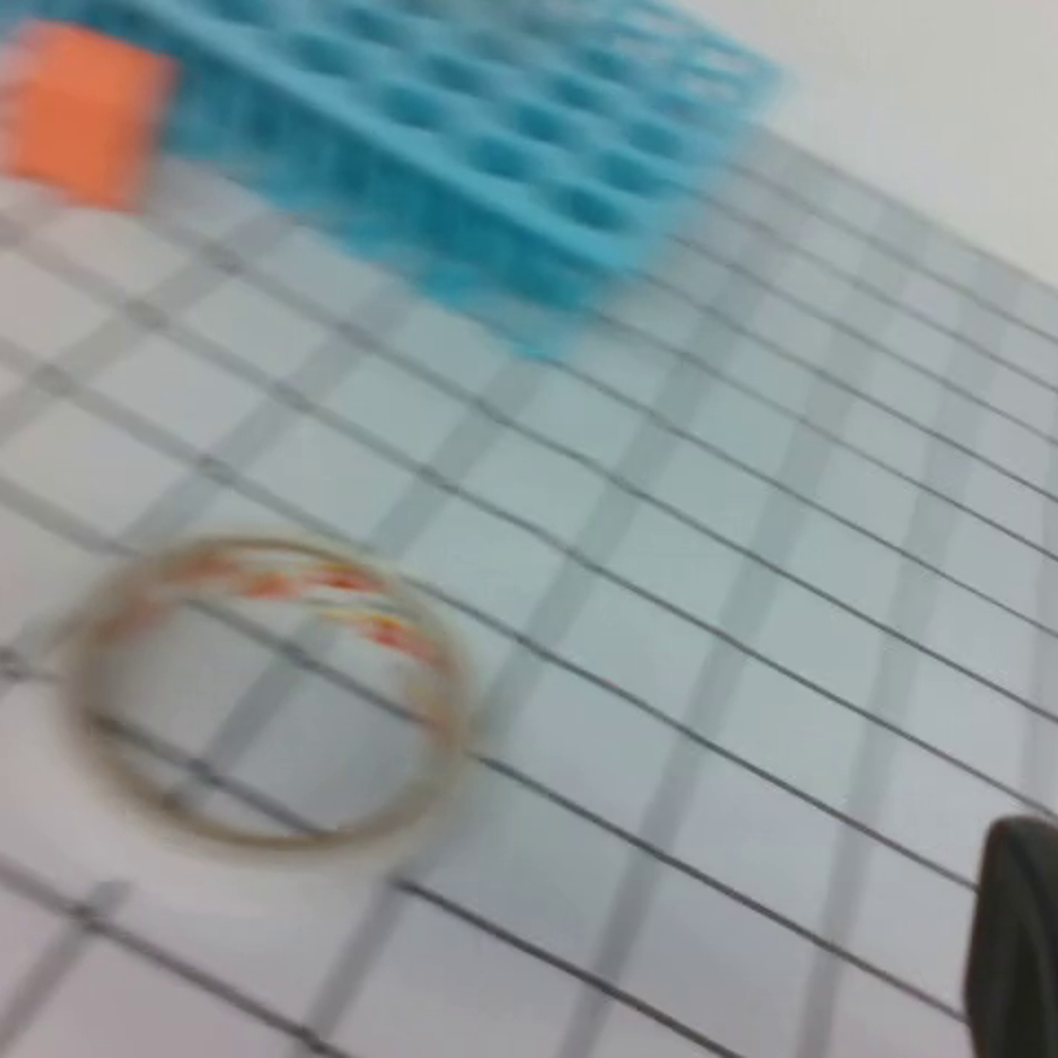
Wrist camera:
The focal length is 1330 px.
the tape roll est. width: 82 millimetres
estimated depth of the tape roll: 254 millimetres
